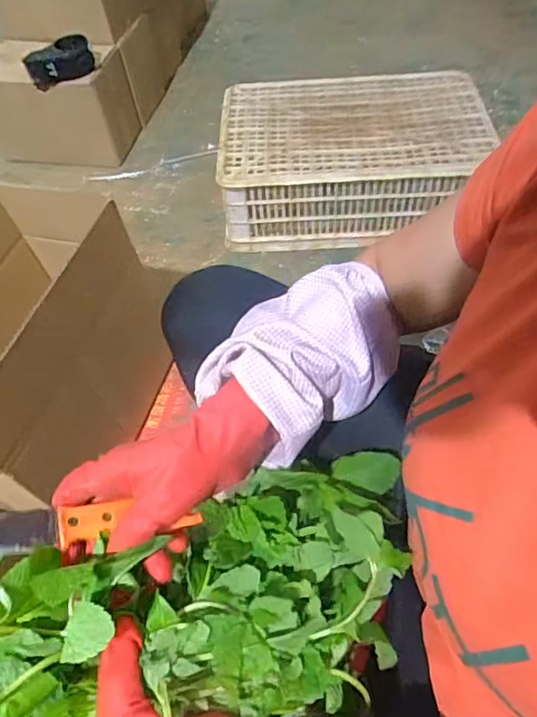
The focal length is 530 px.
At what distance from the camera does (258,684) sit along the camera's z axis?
0.34 m

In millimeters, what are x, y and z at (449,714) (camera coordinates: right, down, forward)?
(130, 254, 376)

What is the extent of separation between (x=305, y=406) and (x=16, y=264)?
56.5 centimetres

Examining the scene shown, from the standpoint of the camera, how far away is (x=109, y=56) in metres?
1.22

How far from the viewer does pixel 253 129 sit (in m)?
1.12

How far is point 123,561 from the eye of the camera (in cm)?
32.8

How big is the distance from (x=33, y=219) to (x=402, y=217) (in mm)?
707

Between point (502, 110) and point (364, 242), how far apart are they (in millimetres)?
643

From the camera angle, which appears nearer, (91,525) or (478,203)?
(478,203)

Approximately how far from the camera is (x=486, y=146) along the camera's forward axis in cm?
103.7

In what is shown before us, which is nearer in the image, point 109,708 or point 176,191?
point 109,708

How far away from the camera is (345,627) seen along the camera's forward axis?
1.108ft

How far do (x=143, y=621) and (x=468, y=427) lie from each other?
0.23 meters

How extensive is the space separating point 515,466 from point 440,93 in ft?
3.68

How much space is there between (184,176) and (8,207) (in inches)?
26.00

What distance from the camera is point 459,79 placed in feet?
3.79

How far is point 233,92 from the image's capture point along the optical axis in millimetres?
1174

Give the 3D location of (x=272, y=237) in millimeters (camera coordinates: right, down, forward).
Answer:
(9, -257, 1119)

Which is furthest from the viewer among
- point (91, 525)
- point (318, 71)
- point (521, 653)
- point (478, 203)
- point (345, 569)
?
point (318, 71)

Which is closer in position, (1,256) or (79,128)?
(1,256)

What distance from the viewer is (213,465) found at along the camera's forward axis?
35.7cm

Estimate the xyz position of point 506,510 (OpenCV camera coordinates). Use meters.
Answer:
(0.112, 0.071, 0.247)

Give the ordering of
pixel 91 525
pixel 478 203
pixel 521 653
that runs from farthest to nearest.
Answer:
pixel 91 525 > pixel 478 203 > pixel 521 653
